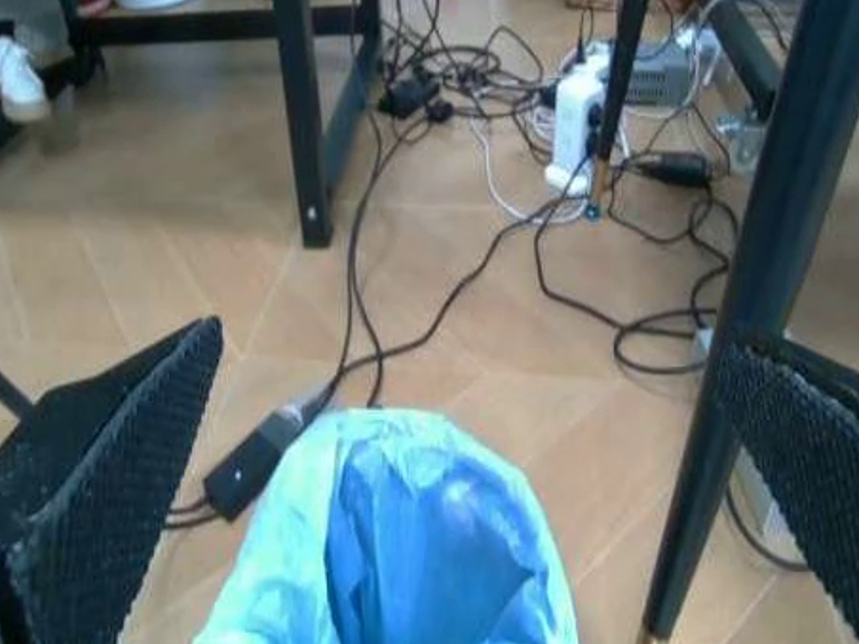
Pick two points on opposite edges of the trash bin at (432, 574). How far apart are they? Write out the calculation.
Physical size ~ 22.3 cm
Edges: (232, 574), (563, 574)
Size in pixels = 563 - 232 = 331 px
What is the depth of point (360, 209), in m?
1.24
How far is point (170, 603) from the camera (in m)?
0.71
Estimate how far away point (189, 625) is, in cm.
69.0
